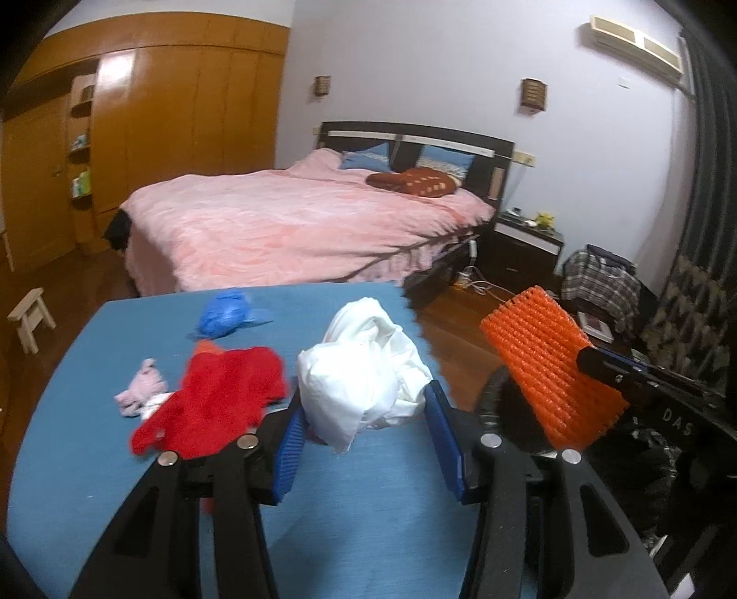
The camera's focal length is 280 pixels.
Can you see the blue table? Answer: Yes.
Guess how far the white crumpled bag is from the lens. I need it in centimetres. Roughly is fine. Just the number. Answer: 10
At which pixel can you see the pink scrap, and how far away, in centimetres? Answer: (143, 387), 22 centimeters
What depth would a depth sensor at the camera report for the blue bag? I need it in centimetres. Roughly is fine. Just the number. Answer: 35
